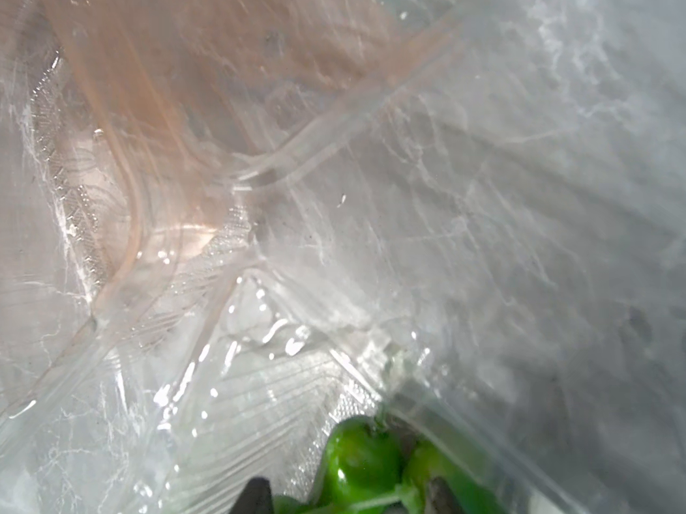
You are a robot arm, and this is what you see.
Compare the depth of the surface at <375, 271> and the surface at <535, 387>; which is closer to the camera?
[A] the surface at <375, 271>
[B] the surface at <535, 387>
[B]
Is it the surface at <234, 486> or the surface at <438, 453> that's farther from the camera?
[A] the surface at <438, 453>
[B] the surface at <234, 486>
[B]
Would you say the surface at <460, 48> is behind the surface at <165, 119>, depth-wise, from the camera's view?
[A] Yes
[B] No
[B]
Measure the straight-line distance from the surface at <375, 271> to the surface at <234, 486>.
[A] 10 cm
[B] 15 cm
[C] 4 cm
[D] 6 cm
[A]
